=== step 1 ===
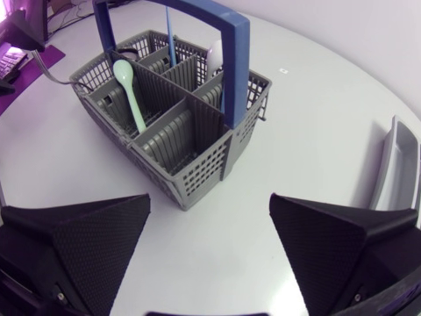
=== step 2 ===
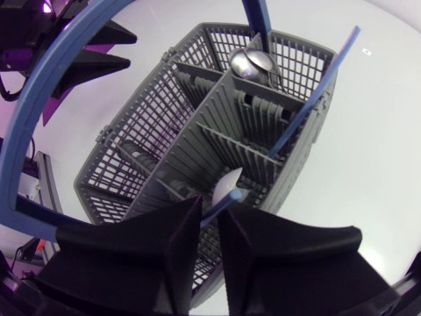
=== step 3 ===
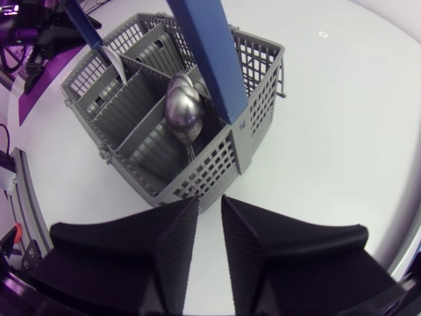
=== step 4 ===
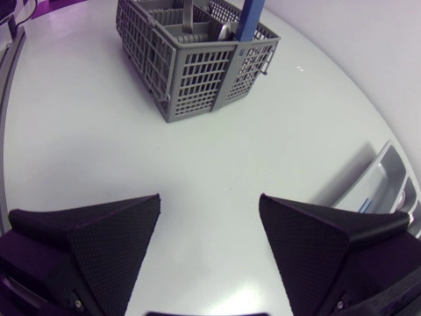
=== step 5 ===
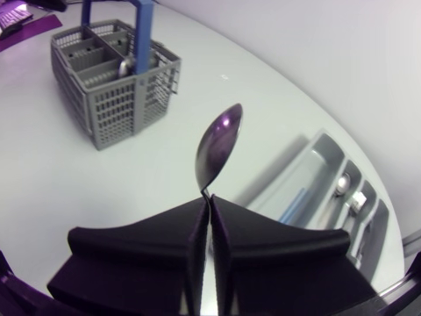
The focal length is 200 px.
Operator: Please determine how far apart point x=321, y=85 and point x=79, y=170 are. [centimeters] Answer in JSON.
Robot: {"result_cm": 70.9}
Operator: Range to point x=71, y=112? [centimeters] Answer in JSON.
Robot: {"result_cm": 29.2}
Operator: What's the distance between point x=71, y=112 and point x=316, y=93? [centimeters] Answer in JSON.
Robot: {"result_cm": 71.0}
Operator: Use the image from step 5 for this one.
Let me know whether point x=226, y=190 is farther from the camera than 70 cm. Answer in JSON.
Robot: {"result": false}
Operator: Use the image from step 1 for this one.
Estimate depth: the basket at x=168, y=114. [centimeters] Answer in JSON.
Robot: {"result_cm": 18.6}
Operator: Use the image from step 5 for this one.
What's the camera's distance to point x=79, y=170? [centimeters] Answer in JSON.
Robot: {"result_cm": 24.5}
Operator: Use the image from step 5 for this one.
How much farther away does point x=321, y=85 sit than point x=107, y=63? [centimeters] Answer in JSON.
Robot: {"result_cm": 34.2}
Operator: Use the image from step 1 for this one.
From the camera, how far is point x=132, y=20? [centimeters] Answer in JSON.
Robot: {"result_cm": 54.5}
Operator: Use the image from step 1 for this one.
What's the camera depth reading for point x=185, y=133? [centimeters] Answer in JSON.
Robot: {"result_cm": 21.8}
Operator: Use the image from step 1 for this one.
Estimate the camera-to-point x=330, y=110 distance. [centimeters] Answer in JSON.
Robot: {"result_cm": 34.3}
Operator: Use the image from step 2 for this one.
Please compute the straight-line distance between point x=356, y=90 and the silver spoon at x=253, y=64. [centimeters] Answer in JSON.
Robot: {"result_cm": 19.3}
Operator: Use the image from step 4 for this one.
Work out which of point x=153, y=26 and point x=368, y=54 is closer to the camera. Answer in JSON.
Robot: {"result": "point x=153, y=26"}
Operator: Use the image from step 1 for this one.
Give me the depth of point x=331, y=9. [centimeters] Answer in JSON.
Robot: {"result_cm": 38.4}
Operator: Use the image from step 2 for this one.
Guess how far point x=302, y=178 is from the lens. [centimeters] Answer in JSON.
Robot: {"result_cm": 21.3}
